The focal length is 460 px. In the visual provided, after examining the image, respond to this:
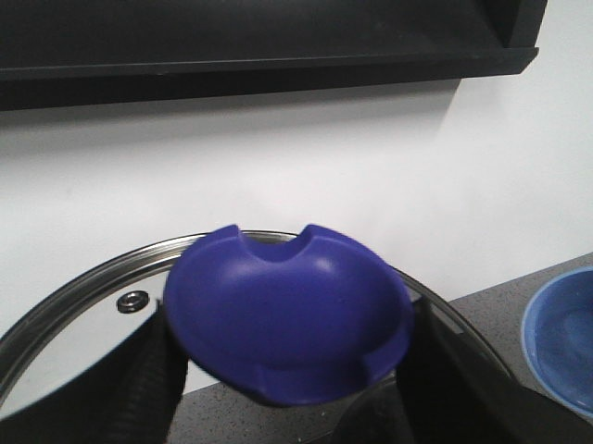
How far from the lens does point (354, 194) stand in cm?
45.2

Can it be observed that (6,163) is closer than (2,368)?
No

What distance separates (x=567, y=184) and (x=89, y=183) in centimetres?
57.3

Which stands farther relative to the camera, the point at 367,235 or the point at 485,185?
the point at 485,185

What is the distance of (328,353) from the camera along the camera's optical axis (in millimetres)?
106

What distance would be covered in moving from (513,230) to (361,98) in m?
0.31

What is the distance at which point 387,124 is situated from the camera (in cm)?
43.9

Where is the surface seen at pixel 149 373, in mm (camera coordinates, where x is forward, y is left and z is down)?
(87, 28, 32)

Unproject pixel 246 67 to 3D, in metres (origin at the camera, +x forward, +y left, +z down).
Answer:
(0.292, 0.033, -0.087)

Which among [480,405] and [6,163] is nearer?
[480,405]

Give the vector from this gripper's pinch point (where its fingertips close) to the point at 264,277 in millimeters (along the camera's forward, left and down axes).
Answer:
(4, 8, -13)

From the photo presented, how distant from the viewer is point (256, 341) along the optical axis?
107 mm

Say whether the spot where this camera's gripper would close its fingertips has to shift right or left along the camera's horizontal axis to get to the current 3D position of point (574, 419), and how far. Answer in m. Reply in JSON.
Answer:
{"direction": "right", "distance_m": 0.044}

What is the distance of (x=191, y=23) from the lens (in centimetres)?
28.7

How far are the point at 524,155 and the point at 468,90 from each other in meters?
0.14

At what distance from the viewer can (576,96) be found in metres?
0.55

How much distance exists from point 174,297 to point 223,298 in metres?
0.01

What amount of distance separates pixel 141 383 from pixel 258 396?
2.2 centimetres

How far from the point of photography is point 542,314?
0.27m

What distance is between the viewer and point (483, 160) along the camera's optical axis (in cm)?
51.7

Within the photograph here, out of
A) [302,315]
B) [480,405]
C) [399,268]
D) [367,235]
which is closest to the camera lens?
[480,405]

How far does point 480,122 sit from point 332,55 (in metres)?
0.24

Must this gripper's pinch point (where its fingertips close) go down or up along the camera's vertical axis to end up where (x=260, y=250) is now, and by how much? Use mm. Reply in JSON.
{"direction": "up", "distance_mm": 20}

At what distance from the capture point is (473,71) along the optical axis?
1.242ft

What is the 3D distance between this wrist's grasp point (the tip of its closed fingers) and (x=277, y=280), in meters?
0.01

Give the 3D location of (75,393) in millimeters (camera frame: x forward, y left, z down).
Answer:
(71, 34, 29)

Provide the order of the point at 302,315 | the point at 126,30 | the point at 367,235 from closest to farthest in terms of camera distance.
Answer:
the point at 302,315, the point at 126,30, the point at 367,235
